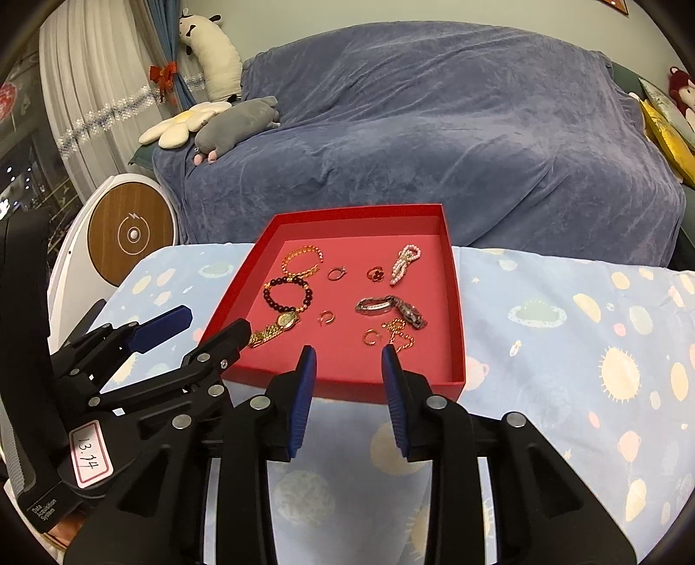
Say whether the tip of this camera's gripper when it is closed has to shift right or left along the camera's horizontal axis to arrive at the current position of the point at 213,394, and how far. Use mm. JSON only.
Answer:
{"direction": "left", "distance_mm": 52}

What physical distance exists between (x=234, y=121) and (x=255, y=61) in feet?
2.00

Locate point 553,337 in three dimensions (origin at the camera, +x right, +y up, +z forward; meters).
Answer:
(0.210, -0.056, 0.209)

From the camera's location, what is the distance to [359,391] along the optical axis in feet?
0.65

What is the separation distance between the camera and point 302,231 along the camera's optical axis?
0.40 metres

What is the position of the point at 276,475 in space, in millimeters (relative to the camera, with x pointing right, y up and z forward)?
(-61, -164, 179)

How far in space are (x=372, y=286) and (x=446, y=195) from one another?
51.6 cm

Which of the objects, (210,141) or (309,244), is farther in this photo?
(210,141)

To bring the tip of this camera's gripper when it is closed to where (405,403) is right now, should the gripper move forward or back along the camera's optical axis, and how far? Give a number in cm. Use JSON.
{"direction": "back", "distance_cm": 5.0}

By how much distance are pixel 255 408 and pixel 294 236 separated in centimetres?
35.1

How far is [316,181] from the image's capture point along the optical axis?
0.80 metres

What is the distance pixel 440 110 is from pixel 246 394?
1.06 meters

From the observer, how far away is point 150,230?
91.8cm

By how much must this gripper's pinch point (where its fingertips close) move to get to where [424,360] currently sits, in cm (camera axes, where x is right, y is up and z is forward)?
(7.0, -3.6, 10.4)

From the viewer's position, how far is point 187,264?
43.7 cm

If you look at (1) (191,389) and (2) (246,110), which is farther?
(2) (246,110)

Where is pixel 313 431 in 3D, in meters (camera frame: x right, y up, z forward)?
(-0.029, -0.129, 0.205)

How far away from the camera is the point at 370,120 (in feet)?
2.89

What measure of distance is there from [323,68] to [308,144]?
0.64 m

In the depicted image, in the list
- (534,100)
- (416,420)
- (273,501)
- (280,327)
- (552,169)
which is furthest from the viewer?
(534,100)

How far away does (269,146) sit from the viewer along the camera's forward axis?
0.87 m

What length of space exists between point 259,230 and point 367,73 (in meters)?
0.81

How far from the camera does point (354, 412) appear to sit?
21.3cm

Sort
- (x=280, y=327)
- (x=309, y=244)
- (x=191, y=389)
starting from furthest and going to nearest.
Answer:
(x=309, y=244) > (x=280, y=327) > (x=191, y=389)

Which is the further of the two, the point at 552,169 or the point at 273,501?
the point at 552,169

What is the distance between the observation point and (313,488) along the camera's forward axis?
16.8cm

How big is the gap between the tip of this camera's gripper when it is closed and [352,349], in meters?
0.13
